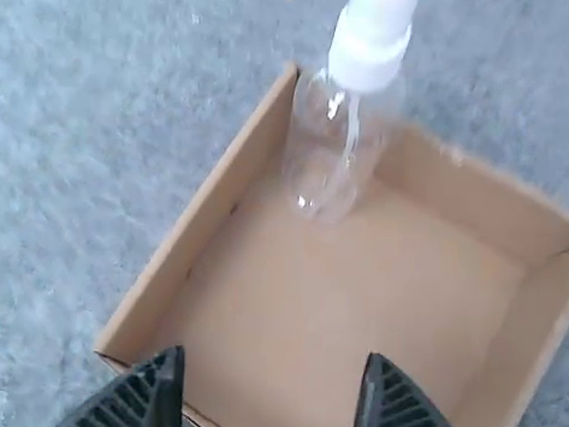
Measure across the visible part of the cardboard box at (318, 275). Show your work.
Real size ≈ 16.3 cm
Edges: (196, 194), (523, 412)
Apparent size = √((523 − 196)² + (412 − 194)²) = 393 px
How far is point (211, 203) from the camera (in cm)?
25.2
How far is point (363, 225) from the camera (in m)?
0.282
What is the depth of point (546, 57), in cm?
30.4
